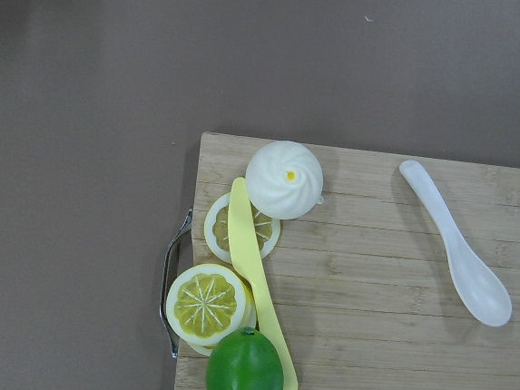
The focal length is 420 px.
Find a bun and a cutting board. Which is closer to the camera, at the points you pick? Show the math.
Bun: pixel (283, 180), depth ≈ 30.2 cm
Cutting board: pixel (363, 346), depth ≈ 34.2 cm
Comparison: 30.2 < 34.2
Answer: bun
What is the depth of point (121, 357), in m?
0.331
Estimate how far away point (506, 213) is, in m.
0.365
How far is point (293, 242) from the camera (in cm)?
34.0
